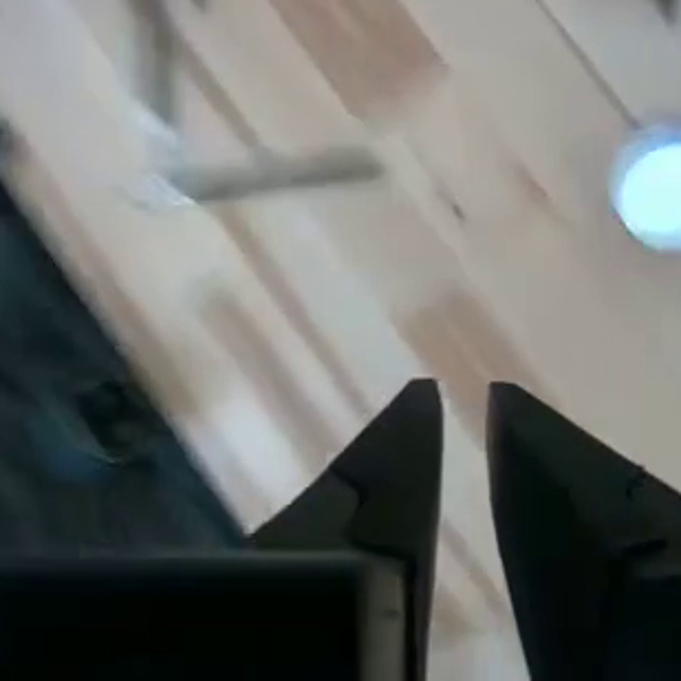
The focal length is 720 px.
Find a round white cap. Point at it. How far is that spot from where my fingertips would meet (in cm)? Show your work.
Where the fingertips would meet: pixel (465, 408), depth: about 10.9 cm
Round white cap: pixel (673, 181), depth: about 17.5 cm
Forward = object depth - fingertip depth = 17.5 - 10.9 = 6.6 cm
Right of the fingertips: about 5.7 cm
Down from the fingertips: about -4.4 cm
Straight-line distance = sqrt(forward^2 + right^2 + down^2) = sqrt(6.6^2 + 5.7^2 + (-4.4)^2) = 9.8 cm
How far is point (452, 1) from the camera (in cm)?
28.4
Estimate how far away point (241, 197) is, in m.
0.34
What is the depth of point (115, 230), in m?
0.37
